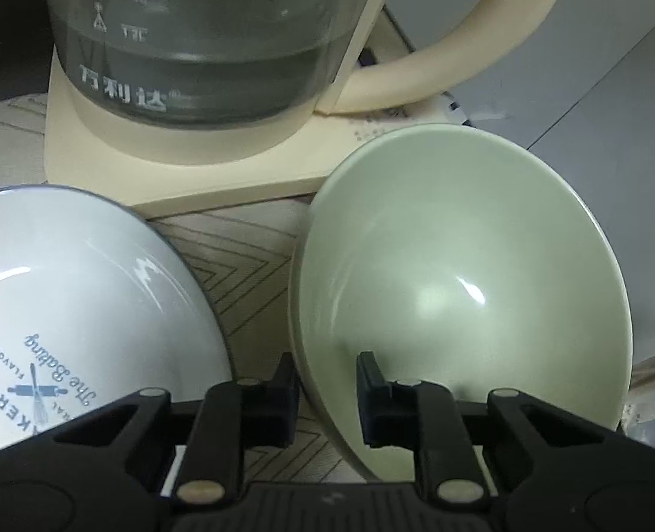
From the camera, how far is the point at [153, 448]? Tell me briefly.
3.2 inches.

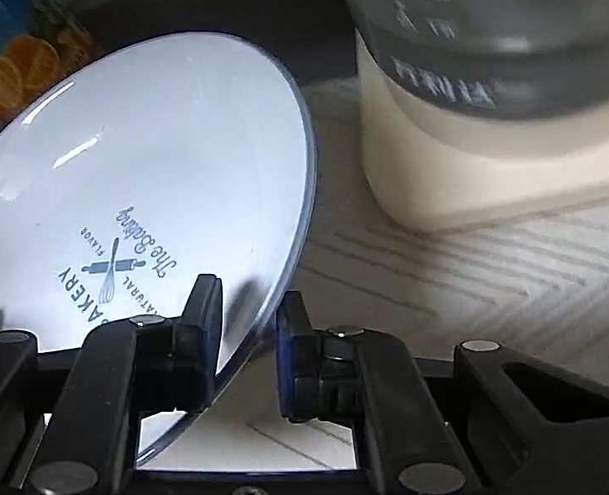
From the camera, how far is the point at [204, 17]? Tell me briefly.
14.2 inches.

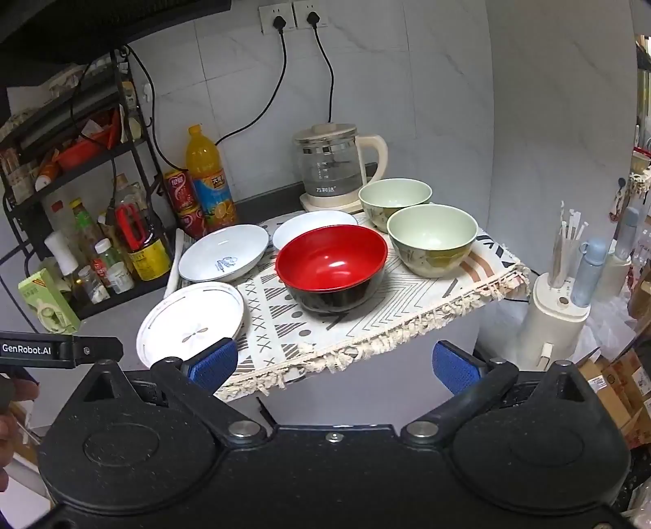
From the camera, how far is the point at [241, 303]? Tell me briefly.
17.8 inches.

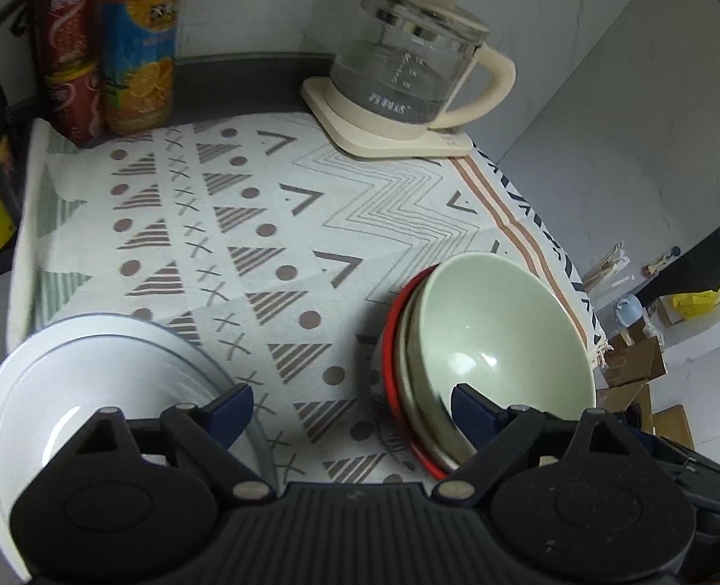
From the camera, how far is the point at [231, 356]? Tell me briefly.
9.1 inches.

